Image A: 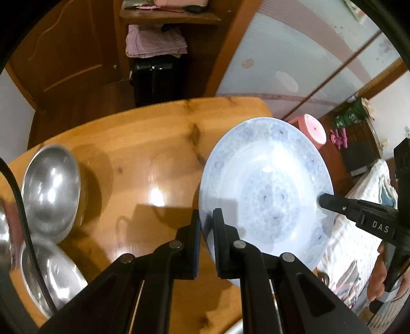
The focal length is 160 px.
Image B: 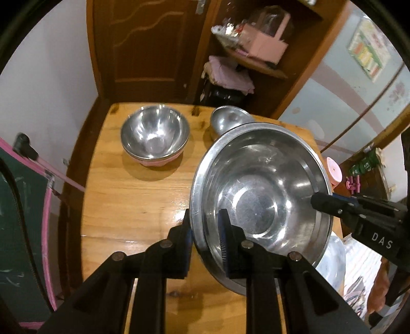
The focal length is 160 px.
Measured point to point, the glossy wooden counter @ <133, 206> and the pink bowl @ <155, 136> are 13.4 centimetres apart.
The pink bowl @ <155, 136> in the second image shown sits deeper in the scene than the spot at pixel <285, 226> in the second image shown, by 12.9 centimetres.
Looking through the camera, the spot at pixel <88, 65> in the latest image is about 75.3 centimetres away.
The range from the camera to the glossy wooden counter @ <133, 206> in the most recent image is 25.5 centimetres.
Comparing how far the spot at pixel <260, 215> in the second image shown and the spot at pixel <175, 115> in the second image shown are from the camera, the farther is the spot at pixel <175, 115> in the second image shown.
